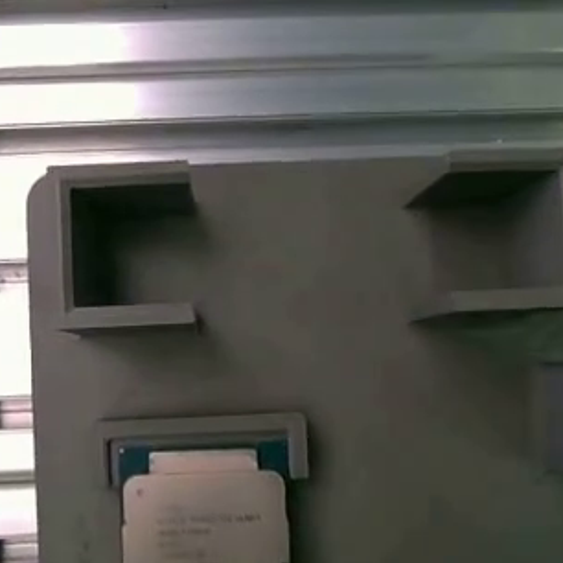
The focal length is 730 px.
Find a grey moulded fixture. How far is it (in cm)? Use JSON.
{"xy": [503, 214], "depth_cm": 20.3}
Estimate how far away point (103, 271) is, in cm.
20.3
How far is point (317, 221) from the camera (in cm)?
20.8
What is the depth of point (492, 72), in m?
0.218
